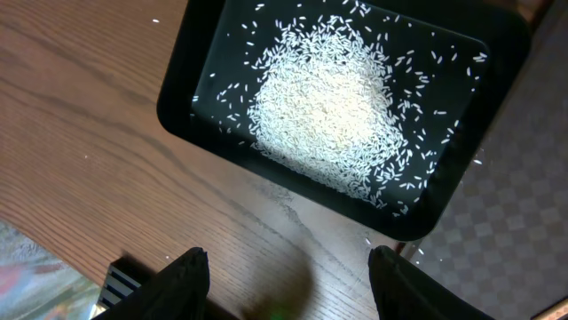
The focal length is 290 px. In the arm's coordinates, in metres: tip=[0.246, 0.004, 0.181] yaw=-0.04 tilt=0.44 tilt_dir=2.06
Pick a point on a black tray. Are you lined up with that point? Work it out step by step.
Black tray: at (477, 28)
Going straight down, the gripper lands at: (330, 180)
Gap right in the picture ≈ 0.115 m
Gap up in the picture ≈ 0.130 m
Picture right, in the arm's axes = (cos(yaw), sin(yaw)) = (cos(-0.04), sin(-0.04)) = (0.999, -0.040)
Picture up, in the arm's axes = (-sin(yaw), cos(yaw)) = (0.040, 0.999)
Move = gap right · picture right + gap up · picture up = 0.115 · (0.999, -0.040) + 0.130 · (0.040, 0.999) = (0.120, 0.125) m
New position = tip + move = (0.246, 0.004) + (0.120, 0.125) = (0.366, 0.129) m
Distance to move = √(0.120² + 0.125²) = 0.173 m
Lined up (within 0.02 m)? 0.173 ≥ 0.02, so no
